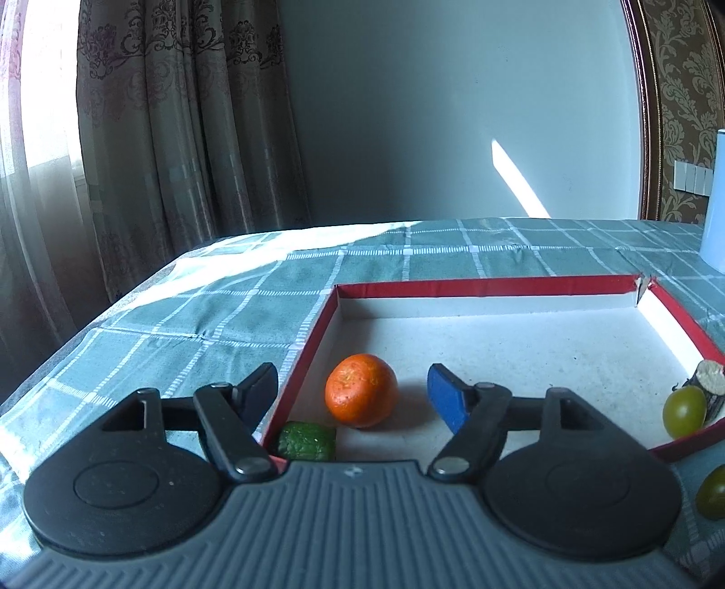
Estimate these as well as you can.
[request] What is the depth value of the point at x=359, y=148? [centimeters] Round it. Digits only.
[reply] 114
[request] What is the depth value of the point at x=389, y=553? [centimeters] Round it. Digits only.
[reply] 4
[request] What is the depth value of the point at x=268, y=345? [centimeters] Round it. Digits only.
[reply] 29
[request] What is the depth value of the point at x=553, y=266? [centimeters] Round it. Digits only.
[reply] 37
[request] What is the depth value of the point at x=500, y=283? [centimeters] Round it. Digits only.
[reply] 28
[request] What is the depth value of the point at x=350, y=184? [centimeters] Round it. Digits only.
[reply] 121
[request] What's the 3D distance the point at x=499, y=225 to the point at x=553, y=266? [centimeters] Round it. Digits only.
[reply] 18
